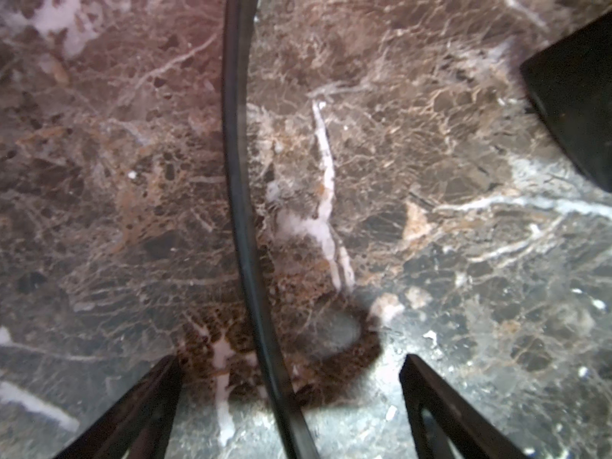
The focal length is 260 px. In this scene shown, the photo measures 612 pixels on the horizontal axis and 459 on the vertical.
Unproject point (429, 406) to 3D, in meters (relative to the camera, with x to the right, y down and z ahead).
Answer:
(0.037, 0.050, 0.082)

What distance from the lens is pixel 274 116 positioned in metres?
0.09

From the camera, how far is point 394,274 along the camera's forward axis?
102 millimetres

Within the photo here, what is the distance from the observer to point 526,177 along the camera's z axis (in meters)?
0.11

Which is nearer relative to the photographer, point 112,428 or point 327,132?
point 112,428

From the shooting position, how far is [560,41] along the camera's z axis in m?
0.11

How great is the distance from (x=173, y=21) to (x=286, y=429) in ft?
0.47

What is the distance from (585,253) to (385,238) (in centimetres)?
8.7

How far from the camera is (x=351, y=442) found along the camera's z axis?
0.10 meters

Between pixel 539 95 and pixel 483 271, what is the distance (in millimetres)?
69

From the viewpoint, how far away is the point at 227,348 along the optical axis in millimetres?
93

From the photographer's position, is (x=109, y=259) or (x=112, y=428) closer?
(x=112, y=428)

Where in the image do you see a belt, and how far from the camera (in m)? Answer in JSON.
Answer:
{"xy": [239, 158], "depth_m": 0.090}

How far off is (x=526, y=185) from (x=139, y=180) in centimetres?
14.9

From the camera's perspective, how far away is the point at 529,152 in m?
0.11

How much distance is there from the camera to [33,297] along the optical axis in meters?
0.08

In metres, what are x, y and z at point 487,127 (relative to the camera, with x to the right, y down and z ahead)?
(0.071, -0.038, 0.105)

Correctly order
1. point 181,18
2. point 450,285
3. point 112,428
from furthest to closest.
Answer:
1. point 450,285
2. point 181,18
3. point 112,428
